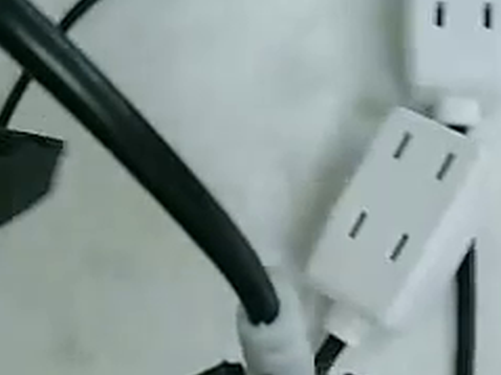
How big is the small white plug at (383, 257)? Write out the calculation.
True span ≈ 5.8 cm
Edge pixels: (337, 337), (457, 132)
Apparent span = √((457 - 337)² + (337 - 132)²) = 238 px
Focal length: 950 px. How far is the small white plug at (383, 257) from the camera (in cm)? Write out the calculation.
Distance = focal length × true span / apparent span = 950 × 5.8 / 238 = 23.2 cm
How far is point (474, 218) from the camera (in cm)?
23.5
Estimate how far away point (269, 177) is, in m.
0.25
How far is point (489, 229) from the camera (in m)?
0.24
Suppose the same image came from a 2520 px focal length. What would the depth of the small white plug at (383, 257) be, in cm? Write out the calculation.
Distance = focal length × true span / apparent span = 2520 × 5.8 / 238 = 61.4 cm
